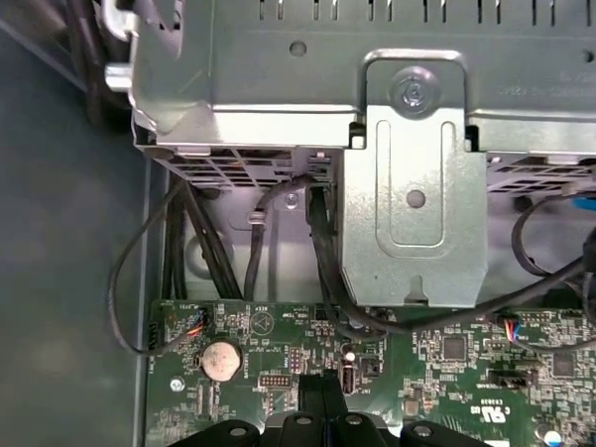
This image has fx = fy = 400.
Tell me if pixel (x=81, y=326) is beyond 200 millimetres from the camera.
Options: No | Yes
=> No
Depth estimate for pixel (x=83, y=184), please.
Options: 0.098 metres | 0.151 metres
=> 0.151 metres
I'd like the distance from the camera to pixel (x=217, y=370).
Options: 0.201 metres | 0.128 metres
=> 0.201 metres
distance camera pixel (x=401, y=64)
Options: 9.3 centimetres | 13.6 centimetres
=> 13.6 centimetres
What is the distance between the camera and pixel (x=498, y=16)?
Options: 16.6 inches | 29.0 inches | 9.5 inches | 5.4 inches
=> 5.4 inches
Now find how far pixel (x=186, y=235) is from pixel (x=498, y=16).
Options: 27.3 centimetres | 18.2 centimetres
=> 18.2 centimetres
